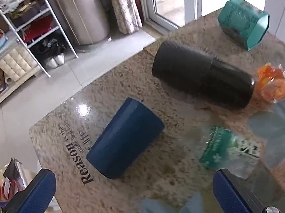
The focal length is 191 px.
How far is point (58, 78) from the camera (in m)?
1.485
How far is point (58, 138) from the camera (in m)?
0.357
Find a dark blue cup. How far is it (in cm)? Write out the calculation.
Position in the image: (125, 138)
Edges: (101, 173), (149, 108)
Span in the image = √((149 - 101)² + (173 - 108)²) = 81 px
Physical span ≈ 11.6 cm
Depth = focal length × physical span / span in the image = 191 × 11.6 / 81 = 27.4 cm
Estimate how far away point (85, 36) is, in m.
1.478
